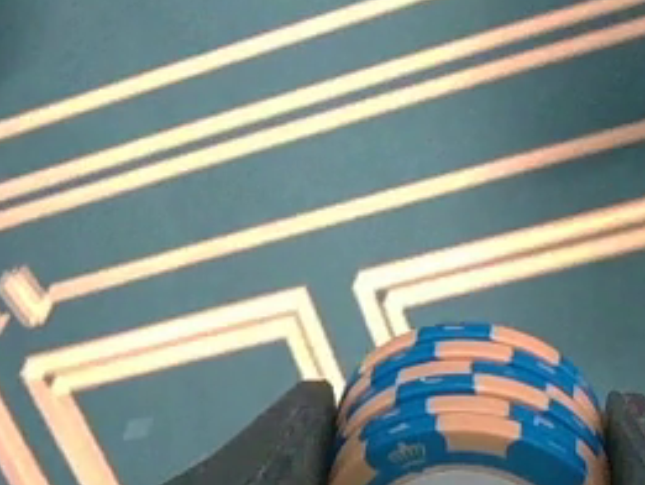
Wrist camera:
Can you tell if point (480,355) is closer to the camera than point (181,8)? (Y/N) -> Y
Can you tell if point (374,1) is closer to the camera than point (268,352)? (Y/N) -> Y
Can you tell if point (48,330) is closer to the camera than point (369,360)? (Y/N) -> N
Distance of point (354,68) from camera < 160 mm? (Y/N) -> N
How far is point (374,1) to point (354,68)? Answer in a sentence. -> Measured in 3D, the distance from point (374,1) to point (354,68) is 14 mm.
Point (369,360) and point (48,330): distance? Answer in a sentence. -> The estimated distance from point (48,330) to point (369,360) is 135 mm.
